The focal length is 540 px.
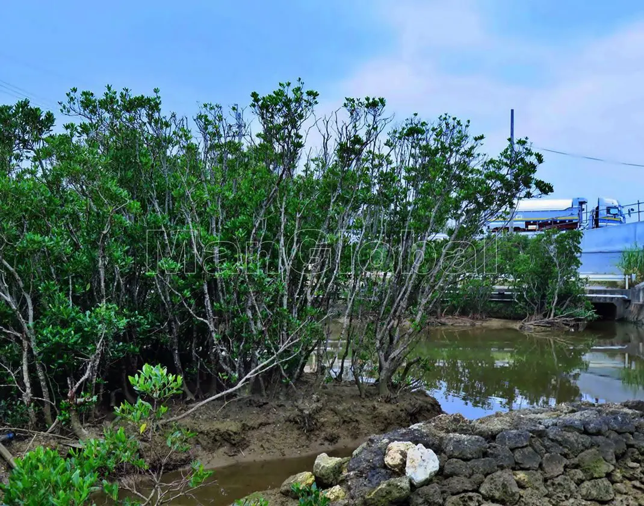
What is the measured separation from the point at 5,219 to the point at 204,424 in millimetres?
2782

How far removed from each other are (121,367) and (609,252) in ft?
66.6

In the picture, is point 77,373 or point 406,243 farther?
point 406,243

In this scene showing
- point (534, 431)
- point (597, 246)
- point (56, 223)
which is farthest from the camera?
point (597, 246)

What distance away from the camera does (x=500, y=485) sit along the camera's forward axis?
13.0 ft

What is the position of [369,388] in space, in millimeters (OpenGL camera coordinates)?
(603, -1724, -6938)

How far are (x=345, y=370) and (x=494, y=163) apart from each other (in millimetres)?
4001

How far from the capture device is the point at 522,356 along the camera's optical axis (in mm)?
11867

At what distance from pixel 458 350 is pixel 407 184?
6.59 metres

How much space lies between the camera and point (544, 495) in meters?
4.02

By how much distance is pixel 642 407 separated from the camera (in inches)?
213

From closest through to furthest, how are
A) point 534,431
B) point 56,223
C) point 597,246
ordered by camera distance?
point 534,431, point 56,223, point 597,246

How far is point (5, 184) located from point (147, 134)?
1.88 m

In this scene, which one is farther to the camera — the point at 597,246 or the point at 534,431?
the point at 597,246

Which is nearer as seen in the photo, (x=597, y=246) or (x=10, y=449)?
(x=10, y=449)

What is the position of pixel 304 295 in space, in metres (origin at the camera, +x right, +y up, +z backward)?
(-0.21, -0.52, -6.60)

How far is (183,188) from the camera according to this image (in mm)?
5961

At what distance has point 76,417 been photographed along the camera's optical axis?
5.14m

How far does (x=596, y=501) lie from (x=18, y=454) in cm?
485

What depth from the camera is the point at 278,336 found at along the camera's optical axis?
20.4 ft

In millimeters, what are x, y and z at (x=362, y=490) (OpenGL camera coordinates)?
(291, -1728, -3957)

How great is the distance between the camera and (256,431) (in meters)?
5.80

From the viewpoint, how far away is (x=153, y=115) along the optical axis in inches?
251
